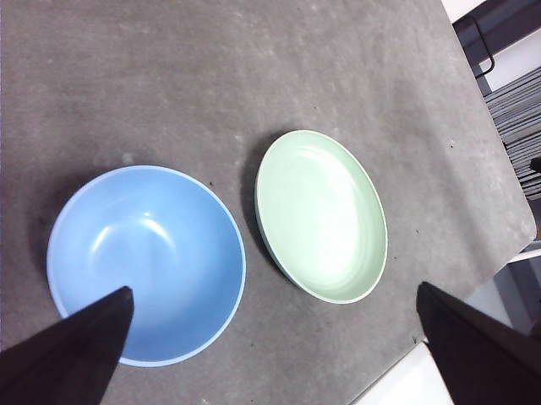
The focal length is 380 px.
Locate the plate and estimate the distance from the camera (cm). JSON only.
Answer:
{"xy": [321, 215], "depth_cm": 45.2}

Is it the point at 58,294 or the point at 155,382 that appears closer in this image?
the point at 58,294

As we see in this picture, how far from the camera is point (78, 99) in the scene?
1.046 feet

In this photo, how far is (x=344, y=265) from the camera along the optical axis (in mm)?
449

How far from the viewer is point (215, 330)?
0.912ft

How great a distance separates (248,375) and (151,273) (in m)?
0.125

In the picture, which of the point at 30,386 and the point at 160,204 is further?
the point at 160,204

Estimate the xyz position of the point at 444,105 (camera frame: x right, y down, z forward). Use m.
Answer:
(0.344, -0.202, 0.793)

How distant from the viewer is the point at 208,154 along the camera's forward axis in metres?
0.383

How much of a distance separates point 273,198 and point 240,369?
16.9cm

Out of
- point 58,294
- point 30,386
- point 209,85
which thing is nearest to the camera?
point 30,386

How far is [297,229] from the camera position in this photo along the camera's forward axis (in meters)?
0.420

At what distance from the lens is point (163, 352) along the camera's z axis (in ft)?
0.847

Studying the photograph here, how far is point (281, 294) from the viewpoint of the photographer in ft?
1.263

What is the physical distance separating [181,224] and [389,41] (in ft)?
1.936

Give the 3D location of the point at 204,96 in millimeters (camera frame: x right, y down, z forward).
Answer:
(-76, -112, 403)

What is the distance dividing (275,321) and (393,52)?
1.867ft

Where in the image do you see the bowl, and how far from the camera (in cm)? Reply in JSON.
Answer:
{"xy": [145, 264], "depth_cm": 30.4}

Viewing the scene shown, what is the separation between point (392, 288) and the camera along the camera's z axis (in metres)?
0.503
